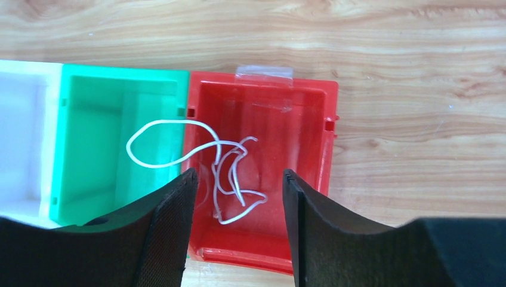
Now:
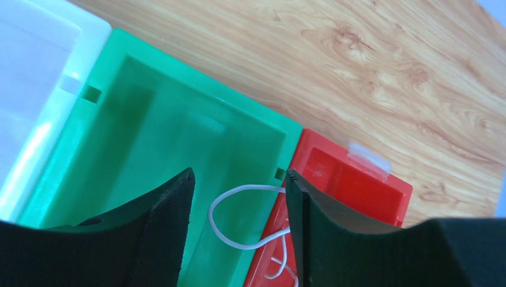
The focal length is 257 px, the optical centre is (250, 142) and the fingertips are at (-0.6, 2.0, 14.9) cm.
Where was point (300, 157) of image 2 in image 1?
[192, 94]
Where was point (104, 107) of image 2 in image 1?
[72, 108]
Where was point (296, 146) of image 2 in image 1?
[189, 88]
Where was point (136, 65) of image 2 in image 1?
[81, 79]
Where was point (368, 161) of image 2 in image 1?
[262, 76]
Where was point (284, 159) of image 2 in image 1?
[181, 99]
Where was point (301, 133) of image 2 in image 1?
[189, 77]
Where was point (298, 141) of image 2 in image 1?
[188, 83]
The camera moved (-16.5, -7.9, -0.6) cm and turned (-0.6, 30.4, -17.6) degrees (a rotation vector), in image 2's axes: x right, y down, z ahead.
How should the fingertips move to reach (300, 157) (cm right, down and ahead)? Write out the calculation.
Match in image 1: (192, 94)
Lens distortion: small
Corrected for the turn = (192, 94) rotated by (0.6, -30.4, 17.6) degrees = (39, 30)
Parallax in x = 39 - 300 = -261 px
Pixels from centre = 39 - 250 = -211 px
Depth = (focal length · move right - pixels from centre · move ahead) / parallax = (257 · (-16.5) - (-211) · (-0.6)) / (-261) = (-4240.5 - 126.6) / (-261) = -4367.1 / (-261) = 16.7 cm
Right of the camera = (x - centre x) · depth / focal length = (300 - 250) · 16.7 / 257 = 3.2 cm
Down from the camera = (y - centre y) · depth / focal length = (157 - 142) · 16.7 / 257 = 1.0 cm
Offset = (right, down, depth) - fingertips = (3.2, 1.0, 16.7) - (-0.6, 2.0, 14.9) = (3.8, -1.0, 1.8) cm
Would the fingertips close on that exact spot? no
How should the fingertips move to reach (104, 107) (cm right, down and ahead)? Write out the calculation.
Match in image 1: (72, 108)
Lens distortion: small
Corrected for the turn = (72, 108) rotated by (0.6, -30.4, 17.6) degrees = (-250, -59)
Parallax in x = -250 - 104 = -354 px
Pixels from centre = -250 - 250 = -500 px
Depth = (focal length · move right - pixels from centre · move ahead) / parallax = (257 · (-16.5) - (-500) · (-0.6)) / (-354) = (-4240.5 - 300) / (-354) = -4540.5 / (-354) = 12.8 cm
Right of the camera = (x - centre x) · depth / focal length = (104 - 250) · 12.8 / 257 = -7.3 cm
Down from the camera = (y - centre y) · depth / focal length = (107 - 142) · 12.8 / 257 = -1.7 cm
Offset = (right, down, depth) - fingertips = (-7.3, -1.7, 12.8) - (-0.6, 2.0, 14.9) = (-6.7, -3.7, -2.1) cm
Would the fingertips close on that exact spot? no
